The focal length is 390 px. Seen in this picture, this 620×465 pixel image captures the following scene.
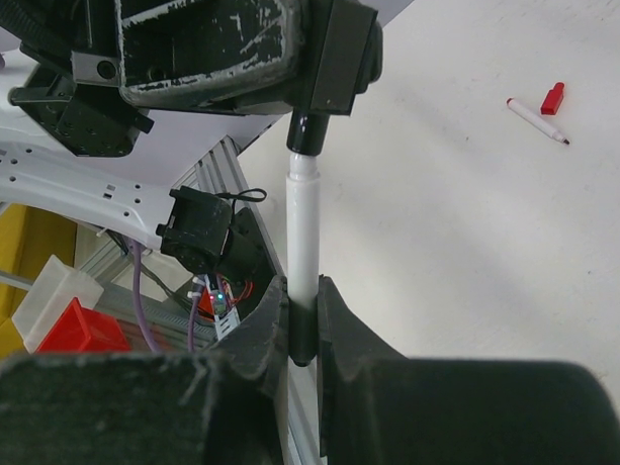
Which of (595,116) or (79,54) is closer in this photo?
(79,54)

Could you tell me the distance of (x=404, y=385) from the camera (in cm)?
3.3

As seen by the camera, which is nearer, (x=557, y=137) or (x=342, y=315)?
(x=342, y=315)

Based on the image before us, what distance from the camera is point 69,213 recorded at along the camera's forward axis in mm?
414

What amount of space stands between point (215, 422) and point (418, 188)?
1.470 feet

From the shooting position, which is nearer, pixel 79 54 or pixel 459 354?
pixel 79 54

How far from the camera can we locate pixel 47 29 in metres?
0.201

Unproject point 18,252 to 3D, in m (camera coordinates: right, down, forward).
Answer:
(-1.825, 0.124, 2.434)

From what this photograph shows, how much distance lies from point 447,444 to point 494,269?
372 mm

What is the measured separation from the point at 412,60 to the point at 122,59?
0.516m

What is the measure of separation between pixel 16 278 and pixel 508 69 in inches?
103.21

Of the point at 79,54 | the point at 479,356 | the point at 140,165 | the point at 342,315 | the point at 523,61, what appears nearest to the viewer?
the point at 342,315

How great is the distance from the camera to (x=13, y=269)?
2.342 meters

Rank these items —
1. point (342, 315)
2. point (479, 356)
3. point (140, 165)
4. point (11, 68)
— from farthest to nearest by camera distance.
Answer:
point (140, 165)
point (479, 356)
point (11, 68)
point (342, 315)

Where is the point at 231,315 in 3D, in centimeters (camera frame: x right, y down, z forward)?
(-10.7, 11.4, 53.3)

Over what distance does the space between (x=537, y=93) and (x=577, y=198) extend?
0.140 m

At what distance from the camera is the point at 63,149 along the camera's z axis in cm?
29.6

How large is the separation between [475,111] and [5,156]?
0.504 metres

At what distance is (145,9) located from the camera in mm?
125

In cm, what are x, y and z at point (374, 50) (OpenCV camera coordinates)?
(1.5, -4.1, 8.9)

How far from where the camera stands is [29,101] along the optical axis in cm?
24.6

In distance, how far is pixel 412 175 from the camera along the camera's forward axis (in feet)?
1.534

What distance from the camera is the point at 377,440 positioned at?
32mm
